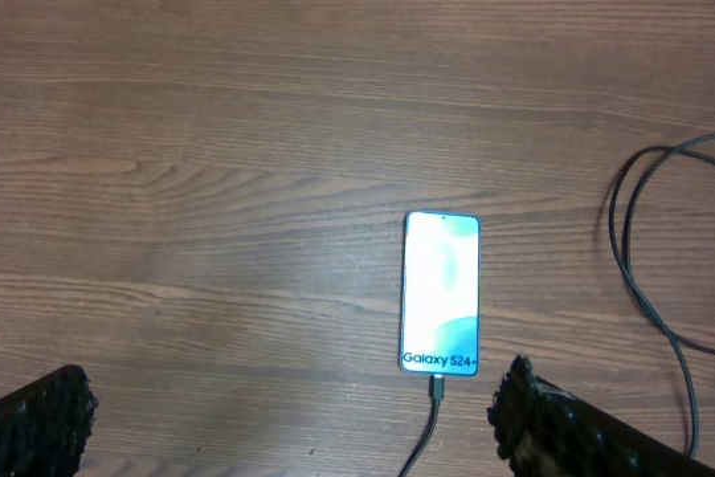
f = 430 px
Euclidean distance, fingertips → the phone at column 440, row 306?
Something like 35.4cm.
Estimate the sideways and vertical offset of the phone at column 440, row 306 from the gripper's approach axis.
Move the gripper 13.5cm right and 17.2cm down.
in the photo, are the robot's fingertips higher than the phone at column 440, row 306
No.
